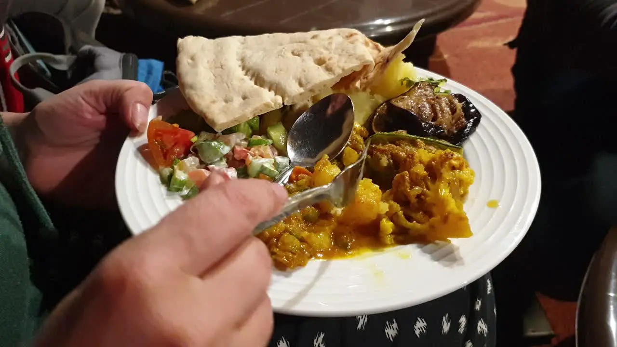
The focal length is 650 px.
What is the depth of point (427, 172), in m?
0.39
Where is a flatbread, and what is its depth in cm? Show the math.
Location: (265, 72)
Opposite edges: (180, 86), (374, 51)
Span in the image = sqrt((374 - 180)**2 + (86 - 51)**2) = 197 px
Real span ~ 13.8 cm
Distance from the camera = focal length * real span / span in the image = 650 * 13.8 / 197 = 45.5 cm
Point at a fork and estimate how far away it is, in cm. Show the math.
Location: (323, 193)
Opposite edges: (253, 233), (363, 169)
Span in the image = sqrt((363 - 253)**2 + (233 - 169)**2) = 127 px
Real span ~ 6.7 cm
Distance from the camera = focal length * real span / span in the image = 650 * 6.7 / 127 = 34.3 cm
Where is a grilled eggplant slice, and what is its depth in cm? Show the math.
Location: (428, 114)
Opposite edges: (375, 110), (481, 116)
Span in the image = sqrt((481 - 375)**2 + (116 - 110)**2) = 106 px
Real span ~ 7.5 cm
Distance from the camera = focal length * real span / span in the image = 650 * 7.5 / 106 = 46.0 cm
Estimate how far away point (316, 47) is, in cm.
47.3
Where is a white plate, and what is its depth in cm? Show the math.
Location: (396, 263)
Opposite edges: (134, 232), (532, 217)
Span in the image = sqrt((532 - 134)**2 + (232 - 217)**2) = 398 px
Real span ~ 22.4 cm
Distance from the camera = focal length * real span / span in the image = 650 * 22.4 / 398 = 36.6 cm
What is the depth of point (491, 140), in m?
0.44
